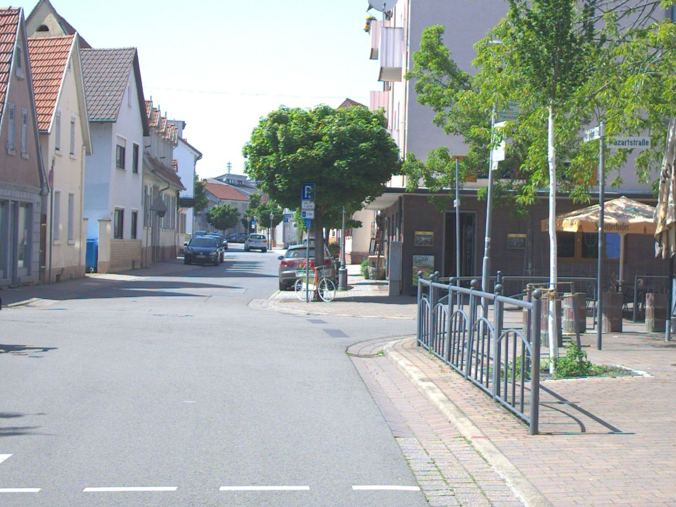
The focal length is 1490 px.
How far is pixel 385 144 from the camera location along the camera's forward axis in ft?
122

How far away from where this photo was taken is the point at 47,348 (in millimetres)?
20251

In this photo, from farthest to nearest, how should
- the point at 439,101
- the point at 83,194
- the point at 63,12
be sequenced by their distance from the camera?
the point at 63,12 → the point at 83,194 → the point at 439,101

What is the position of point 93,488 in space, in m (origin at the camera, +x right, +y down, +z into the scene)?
(-1.40, 1.34, 8.53)

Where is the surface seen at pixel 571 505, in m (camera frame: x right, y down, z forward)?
(1.26, 1.36, 8.05)

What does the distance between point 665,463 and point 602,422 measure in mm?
2043

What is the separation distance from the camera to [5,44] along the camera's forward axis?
4018 centimetres

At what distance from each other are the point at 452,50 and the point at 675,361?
18.9 meters

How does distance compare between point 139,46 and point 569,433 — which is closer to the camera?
point 569,433

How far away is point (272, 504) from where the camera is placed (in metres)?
8.05

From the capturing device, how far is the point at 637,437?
10.6 metres

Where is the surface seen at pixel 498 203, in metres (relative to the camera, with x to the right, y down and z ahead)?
(4.35, -1.35, 40.33)

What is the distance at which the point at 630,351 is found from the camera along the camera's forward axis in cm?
1890

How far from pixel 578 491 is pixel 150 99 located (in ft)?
185

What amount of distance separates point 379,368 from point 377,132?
1977 cm

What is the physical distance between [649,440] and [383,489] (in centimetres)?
266

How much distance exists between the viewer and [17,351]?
1975 centimetres

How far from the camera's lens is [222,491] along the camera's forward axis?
855 centimetres

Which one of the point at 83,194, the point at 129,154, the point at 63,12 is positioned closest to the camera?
the point at 83,194

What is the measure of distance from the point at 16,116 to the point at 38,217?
16.4 ft

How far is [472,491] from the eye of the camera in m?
8.60

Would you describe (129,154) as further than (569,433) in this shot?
Yes
